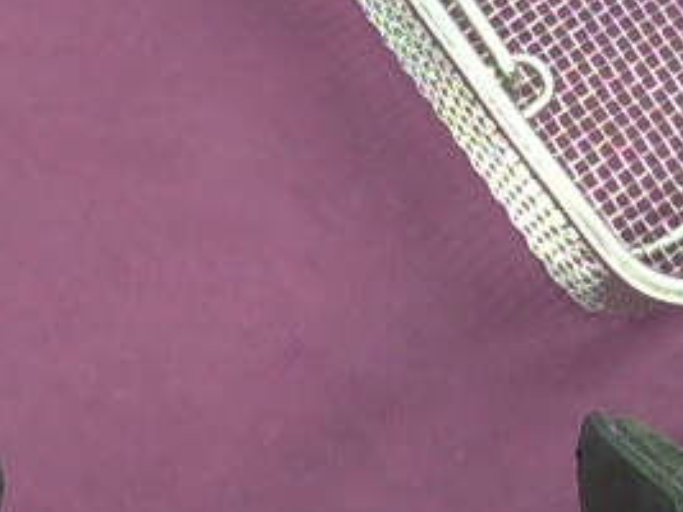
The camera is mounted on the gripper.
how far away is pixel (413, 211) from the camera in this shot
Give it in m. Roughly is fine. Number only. 0.32
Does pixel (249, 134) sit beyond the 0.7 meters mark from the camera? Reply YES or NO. NO
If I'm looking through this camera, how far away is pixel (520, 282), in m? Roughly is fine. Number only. 0.32
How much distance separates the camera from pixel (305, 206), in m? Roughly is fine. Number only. 0.32
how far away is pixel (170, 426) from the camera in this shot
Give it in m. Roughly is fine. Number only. 0.30
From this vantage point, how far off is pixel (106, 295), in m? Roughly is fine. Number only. 0.31
